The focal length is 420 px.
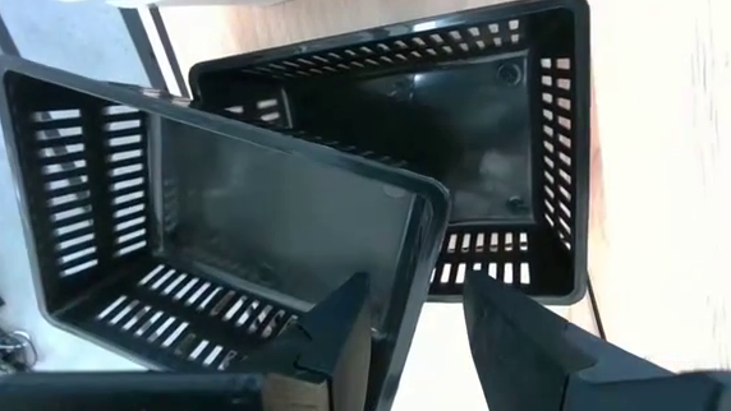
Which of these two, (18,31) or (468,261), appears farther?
(18,31)

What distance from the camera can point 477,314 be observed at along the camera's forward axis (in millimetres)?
92

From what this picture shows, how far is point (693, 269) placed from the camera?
0.790 ft

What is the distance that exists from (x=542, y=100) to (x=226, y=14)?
0.671ft

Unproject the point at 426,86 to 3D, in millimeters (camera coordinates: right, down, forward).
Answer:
(35, -69, 239)

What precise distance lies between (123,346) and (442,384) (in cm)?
23.2

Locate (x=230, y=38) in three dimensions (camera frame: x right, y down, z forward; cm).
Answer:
(-9.0, -11.1, 28.1)

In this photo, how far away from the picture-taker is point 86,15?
1304mm

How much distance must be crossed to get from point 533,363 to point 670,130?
0.219m

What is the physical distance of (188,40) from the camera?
0.289 metres

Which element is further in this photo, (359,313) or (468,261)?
(468,261)

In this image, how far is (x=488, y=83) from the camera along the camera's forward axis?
8.99 inches

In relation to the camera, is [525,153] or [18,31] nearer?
[525,153]

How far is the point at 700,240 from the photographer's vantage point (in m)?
0.234

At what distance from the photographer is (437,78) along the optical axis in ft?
0.774

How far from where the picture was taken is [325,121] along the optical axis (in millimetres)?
261

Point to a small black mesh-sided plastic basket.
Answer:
[210, 227]

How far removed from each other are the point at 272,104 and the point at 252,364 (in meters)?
0.210
